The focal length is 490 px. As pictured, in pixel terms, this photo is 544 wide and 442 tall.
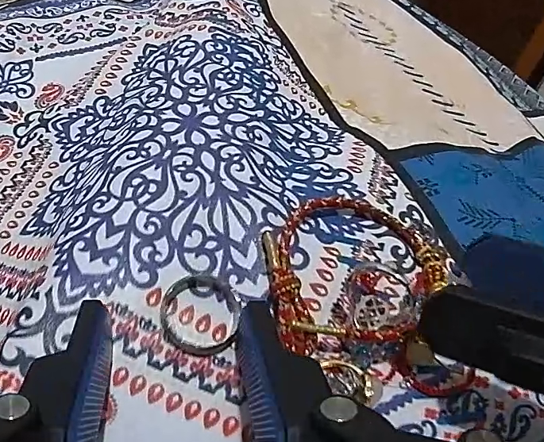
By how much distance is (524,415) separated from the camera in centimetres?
11.8

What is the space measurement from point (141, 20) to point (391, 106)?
0.472ft

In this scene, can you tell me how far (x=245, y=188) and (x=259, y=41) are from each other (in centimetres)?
9.8

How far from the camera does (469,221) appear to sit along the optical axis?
0.180 metres

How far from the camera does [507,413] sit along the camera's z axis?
0.119m

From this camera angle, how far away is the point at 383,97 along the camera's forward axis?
0.836 ft

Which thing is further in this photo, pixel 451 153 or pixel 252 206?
pixel 451 153

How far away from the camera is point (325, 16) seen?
0.317 metres

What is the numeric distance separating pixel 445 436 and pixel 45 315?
4.34 inches

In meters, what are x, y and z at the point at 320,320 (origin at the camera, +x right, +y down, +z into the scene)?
(0.014, 0.028, 0.137)

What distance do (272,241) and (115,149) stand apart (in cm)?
6.2

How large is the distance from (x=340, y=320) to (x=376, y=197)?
0.054 m

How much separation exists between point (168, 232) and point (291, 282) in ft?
0.124

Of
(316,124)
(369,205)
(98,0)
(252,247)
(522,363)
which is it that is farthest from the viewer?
(98,0)

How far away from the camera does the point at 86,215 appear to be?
0.137 m

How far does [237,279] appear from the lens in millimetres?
137

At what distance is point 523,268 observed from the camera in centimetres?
13.6

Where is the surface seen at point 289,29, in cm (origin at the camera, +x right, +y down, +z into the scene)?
(1.2, -10.4, 25.5)

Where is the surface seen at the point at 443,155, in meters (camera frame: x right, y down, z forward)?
(0.076, -0.027, 0.204)

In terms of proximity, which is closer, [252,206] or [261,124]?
[252,206]

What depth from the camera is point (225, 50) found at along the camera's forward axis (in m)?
0.198

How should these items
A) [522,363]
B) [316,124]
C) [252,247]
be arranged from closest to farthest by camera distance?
[522,363]
[252,247]
[316,124]

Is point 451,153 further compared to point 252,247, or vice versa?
point 451,153
